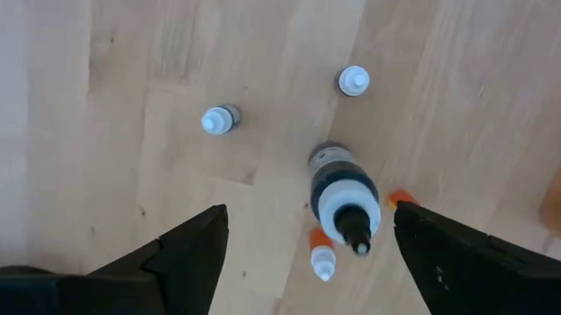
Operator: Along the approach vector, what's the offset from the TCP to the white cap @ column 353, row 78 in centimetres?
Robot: 7.1 cm
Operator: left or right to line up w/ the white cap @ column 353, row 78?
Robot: right
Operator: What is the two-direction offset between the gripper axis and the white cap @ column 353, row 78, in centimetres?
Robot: right by 3.0 cm, up by 4.4 cm
